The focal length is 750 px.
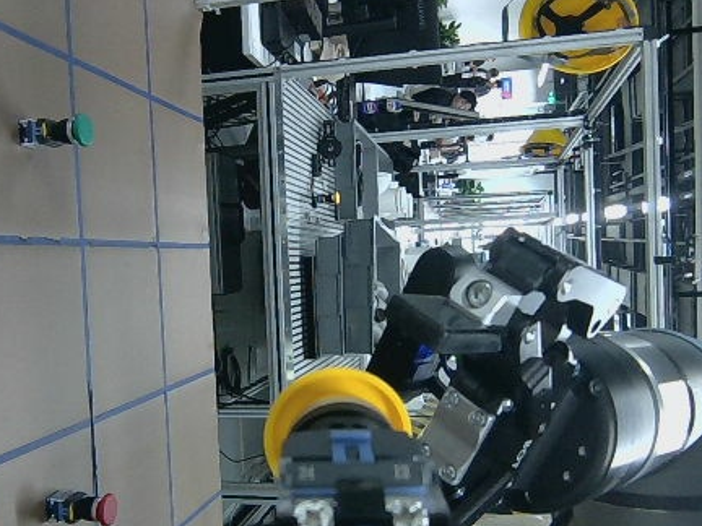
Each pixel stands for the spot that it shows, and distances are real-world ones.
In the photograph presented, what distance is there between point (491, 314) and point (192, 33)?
4.271 ft

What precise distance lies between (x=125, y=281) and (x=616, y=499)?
2.786ft

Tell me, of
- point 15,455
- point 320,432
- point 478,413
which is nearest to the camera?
point 320,432

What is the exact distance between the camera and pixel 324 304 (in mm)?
2199

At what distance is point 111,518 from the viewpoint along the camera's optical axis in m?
0.87

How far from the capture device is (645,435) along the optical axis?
0.32 m

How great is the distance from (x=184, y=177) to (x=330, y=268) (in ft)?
3.03

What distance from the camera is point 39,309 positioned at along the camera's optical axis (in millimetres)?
874

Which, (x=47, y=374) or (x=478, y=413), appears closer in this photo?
(x=478, y=413)

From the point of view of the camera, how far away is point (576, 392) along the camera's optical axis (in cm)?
29.4

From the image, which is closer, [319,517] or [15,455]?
[319,517]

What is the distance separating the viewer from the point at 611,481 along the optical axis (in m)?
0.30

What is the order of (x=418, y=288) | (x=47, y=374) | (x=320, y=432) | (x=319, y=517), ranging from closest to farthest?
(x=319, y=517) → (x=320, y=432) → (x=418, y=288) → (x=47, y=374)

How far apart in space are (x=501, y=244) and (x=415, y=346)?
6.5 cm

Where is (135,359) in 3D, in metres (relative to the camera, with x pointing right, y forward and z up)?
(-0.325, 1.113, -0.146)

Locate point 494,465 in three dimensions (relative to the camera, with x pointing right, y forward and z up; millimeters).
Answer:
(51, 270, -72)

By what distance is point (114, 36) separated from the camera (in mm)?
1098

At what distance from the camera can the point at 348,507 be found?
13.1 centimetres

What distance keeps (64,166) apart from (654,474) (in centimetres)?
79.4

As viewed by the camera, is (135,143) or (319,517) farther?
(135,143)

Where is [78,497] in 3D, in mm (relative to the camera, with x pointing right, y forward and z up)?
(-325, 870, -281)

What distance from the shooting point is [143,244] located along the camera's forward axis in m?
1.16

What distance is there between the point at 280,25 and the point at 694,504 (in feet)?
6.51
